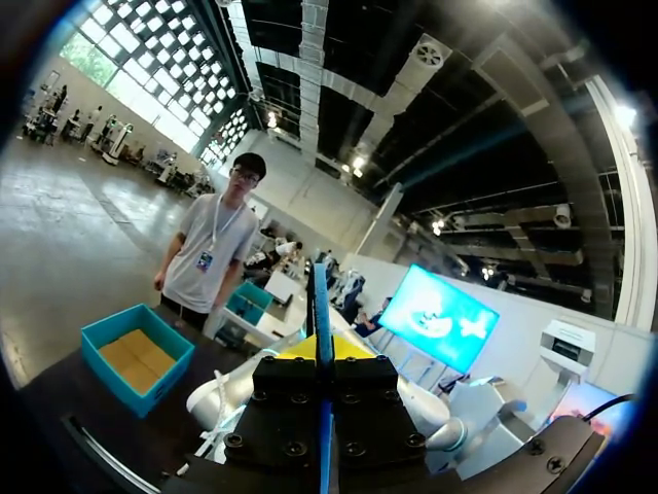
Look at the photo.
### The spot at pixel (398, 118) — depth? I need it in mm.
Close to 4013 millimeters.

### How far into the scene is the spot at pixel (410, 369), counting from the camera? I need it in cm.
The camera is 293.2 centimeters from the spot at pixel (410, 369).

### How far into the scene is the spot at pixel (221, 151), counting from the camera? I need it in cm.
Estimated at 720.7 centimeters.

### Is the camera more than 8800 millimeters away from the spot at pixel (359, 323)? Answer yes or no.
no

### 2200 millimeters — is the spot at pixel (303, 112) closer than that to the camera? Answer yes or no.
no

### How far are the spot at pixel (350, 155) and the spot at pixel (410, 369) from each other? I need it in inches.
The distance is about 249.7 inches.

